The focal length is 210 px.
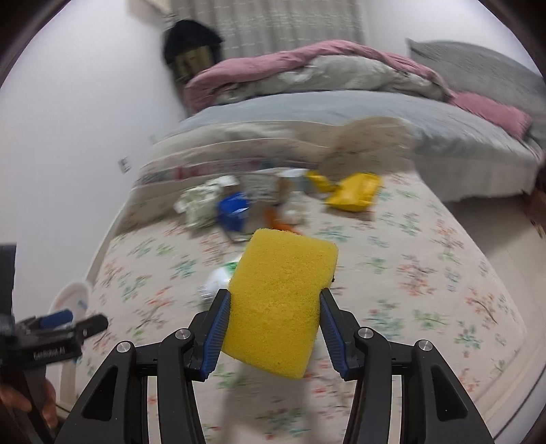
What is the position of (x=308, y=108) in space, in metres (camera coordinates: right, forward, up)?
(0.086, 0.449, 0.330)

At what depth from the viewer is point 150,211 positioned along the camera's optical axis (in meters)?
0.330

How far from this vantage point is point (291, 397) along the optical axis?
0.465 feet

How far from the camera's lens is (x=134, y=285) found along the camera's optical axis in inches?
9.90

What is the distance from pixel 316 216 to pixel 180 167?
0.761 ft

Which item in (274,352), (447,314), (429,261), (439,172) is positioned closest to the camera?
(274,352)

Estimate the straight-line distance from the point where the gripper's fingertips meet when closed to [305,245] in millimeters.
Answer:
38

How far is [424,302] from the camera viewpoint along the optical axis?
177 mm

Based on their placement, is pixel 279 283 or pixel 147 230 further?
pixel 147 230

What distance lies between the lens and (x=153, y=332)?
7.81 inches

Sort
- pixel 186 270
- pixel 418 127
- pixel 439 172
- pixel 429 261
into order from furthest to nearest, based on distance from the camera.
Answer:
pixel 439 172 → pixel 418 127 → pixel 186 270 → pixel 429 261

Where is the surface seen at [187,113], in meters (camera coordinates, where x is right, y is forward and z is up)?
(-1.119, 2.203, 1.640)

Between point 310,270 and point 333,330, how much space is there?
0.046 m

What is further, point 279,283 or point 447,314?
point 447,314

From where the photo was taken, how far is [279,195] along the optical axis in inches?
9.69

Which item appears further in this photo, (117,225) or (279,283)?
(117,225)

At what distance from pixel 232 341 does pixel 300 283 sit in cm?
5.3

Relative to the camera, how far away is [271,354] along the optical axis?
0.104 meters

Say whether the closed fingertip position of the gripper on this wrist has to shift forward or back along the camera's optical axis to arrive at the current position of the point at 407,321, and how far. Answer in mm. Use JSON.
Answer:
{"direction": "forward", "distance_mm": 39}

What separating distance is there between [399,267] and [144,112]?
73.23 inches

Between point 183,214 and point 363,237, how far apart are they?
0.291 m

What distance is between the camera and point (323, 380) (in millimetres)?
148

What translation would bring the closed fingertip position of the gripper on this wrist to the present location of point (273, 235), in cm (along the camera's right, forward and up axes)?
(-0.2, 0.9, 4.0)

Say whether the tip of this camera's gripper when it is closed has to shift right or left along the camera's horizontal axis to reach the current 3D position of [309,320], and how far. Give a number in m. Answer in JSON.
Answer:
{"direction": "right", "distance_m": 0.018}

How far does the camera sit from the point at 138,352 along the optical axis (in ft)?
0.208

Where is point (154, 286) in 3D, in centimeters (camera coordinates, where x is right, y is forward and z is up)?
(-16.0, 24.6, -6.2)

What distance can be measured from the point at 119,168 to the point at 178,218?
101.7cm
